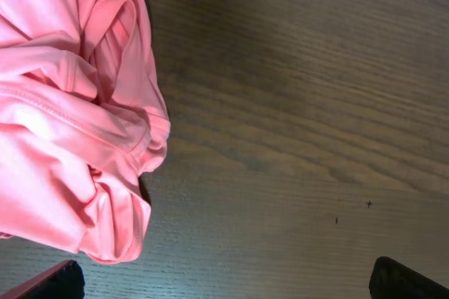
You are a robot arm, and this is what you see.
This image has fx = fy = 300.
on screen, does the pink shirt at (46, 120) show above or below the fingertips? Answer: Above
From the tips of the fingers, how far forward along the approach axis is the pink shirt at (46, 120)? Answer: ~0.101 meters
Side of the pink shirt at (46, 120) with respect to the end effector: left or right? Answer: Left
